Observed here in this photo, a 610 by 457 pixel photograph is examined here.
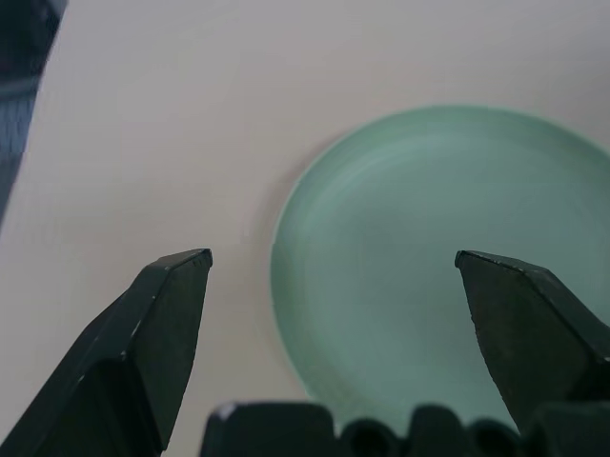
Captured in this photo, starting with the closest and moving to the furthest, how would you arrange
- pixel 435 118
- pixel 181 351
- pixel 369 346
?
pixel 181 351 < pixel 369 346 < pixel 435 118

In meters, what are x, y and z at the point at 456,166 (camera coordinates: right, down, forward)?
(0.084, -0.036, 0.209)

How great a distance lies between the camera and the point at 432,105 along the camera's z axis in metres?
0.22

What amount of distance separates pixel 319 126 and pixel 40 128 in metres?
0.20

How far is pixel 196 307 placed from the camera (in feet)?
0.30

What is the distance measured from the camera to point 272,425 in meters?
0.05

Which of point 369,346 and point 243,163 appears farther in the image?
point 243,163

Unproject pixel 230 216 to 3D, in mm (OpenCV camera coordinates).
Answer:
(-41, -8, 208)

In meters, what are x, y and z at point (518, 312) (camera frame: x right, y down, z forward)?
(0.044, 0.017, 0.078)

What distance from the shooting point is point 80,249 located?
0.723 feet

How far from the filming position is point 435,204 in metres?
0.20

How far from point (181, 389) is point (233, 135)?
18.2 centimetres

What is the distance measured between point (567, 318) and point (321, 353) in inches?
4.93

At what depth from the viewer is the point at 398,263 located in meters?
0.19

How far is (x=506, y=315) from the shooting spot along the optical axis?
82 mm

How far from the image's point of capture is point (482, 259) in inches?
3.72

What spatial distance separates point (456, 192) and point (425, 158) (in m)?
0.03

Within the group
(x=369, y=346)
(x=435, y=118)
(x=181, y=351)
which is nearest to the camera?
(x=181, y=351)

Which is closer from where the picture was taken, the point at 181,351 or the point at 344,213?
the point at 181,351

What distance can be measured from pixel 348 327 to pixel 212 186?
11.1 cm

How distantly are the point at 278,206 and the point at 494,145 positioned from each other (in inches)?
4.90

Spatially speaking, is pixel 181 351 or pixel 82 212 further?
pixel 82 212

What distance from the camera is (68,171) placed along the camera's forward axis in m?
0.25
